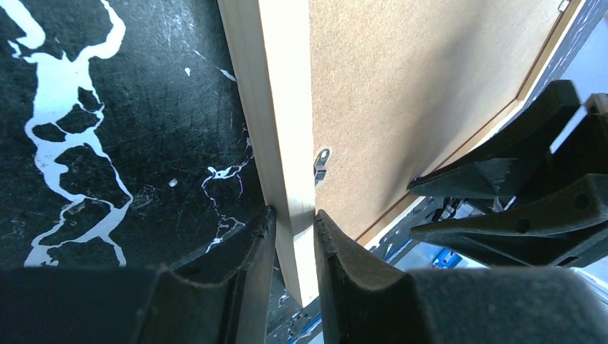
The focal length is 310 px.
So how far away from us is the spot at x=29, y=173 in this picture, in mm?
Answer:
~75mm
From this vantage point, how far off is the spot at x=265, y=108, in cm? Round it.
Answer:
~10cm
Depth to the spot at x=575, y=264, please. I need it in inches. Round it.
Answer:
~7in
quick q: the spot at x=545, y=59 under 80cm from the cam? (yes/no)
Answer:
yes
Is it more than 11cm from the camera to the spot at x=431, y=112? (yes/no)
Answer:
yes
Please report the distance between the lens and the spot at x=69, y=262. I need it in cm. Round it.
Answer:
~10cm
